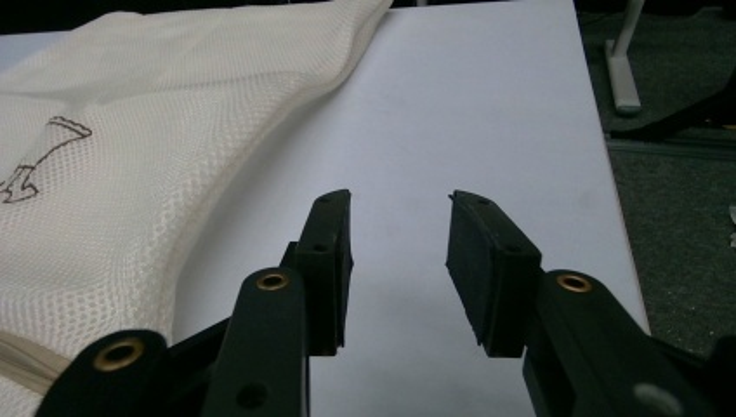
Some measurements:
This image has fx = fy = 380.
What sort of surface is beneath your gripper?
There is a plain, pale tabletop beneath my gripper.
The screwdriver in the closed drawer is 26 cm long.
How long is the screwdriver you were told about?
The screwdriver is 26 cm long.
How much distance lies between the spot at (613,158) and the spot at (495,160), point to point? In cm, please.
109.5 cm
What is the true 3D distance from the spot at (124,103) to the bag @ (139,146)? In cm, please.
5.0 cm
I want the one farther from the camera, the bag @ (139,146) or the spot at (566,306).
the bag @ (139,146)
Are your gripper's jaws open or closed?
My gripper's jaws are open, with a clear gap between them.
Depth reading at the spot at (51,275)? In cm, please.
18.5 cm
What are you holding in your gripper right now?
Nothing, it's empty
